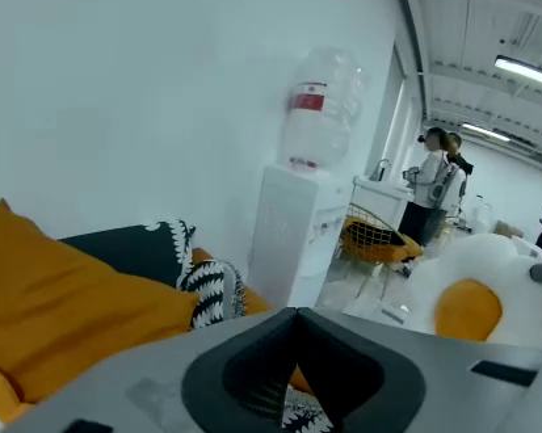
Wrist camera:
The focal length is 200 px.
In camera coordinates, the point at x=239, y=231 has a depth of 81.7 centimetres.
The picture puts the point at x=179, y=100 at a depth of 46.1 centimetres.
The z-distance from the camera to the point at x=196, y=123 is 52.4 centimetres.
